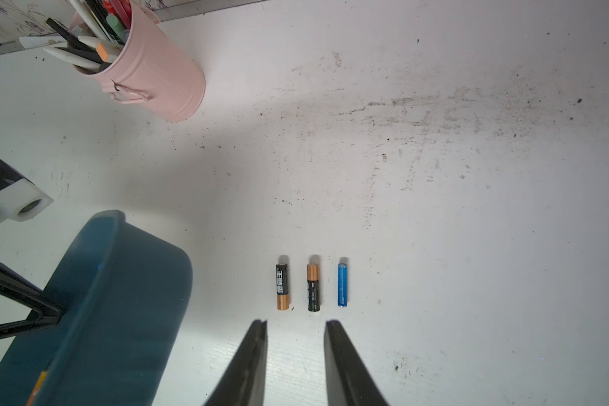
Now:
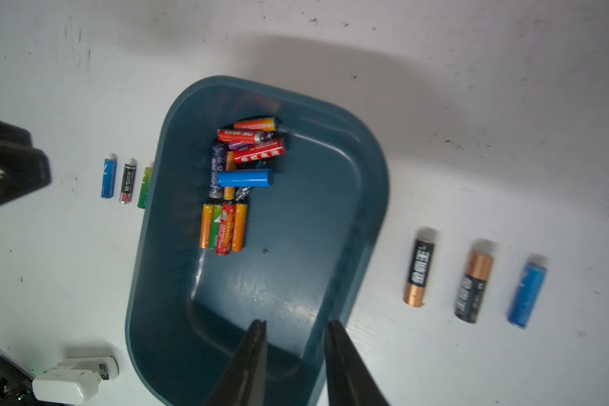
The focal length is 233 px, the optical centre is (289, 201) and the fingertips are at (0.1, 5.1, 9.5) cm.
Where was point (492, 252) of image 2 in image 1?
[319, 262]
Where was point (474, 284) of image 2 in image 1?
[310, 285]
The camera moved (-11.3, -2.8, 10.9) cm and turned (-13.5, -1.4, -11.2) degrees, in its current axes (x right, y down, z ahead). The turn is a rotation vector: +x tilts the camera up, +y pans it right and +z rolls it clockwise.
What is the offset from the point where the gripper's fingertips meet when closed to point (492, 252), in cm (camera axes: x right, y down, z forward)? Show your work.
Same point in image 1: (319, 262)
Lens distortion: small
Without the rotation = (319, 262) rotated by (13.5, 1.4, 11.2) degrees = (317, 211)
Parallax in x = 317 − 492 = -175 px
Pixels from centre = 317 − 289 = 28 px
Depth = (focal length × move right − pixels from centre × move ahead) ÷ parallax = (233 × (-11.3) − 28 × 10.9) ÷ (-175) = (-2632.9 − 305.2) ÷ (-175) = -2938.1 ÷ (-175) = 16.8 cm
Right of the camera ≈ 14.7 cm
Down from the camera ≈ 3.5 cm
From the fingertips = (right, down, depth) − fingertips = (14.7, 3.5, 16.8) − (0.1, 5.1, 9.5) = (14.6, -1.6, 7.3) cm
Between the fingers? no
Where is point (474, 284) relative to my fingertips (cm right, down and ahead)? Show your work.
Same point in image 1: (310, 285)
Lens distortion: small
Without the rotation = (310, 285) rotated by (13.5, 1.4, 11.2) degrees = (304, 230)
Parallax in x = 304 − 474 = -170 px
Pixels from centre = 304 − 289 = 15 px
Depth = (focal length × move right − pixels from centre × move ahead) ÷ parallax = (233 × (-11.3) − 15 × 10.9) ÷ (-170) = (-2632.9 − 163.5) ÷ (-170) = -2796.4 ÷ (-170) = 16.4 cm
Right of the camera ≈ 13.0 cm
Down from the camera ≈ 5.5 cm
From the fingertips = (right, down, depth) − fingertips = (13.0, 5.5, 16.4) − (0.1, 5.1, 9.5) = (12.9, 0.4, 6.9) cm
Between the fingers? no
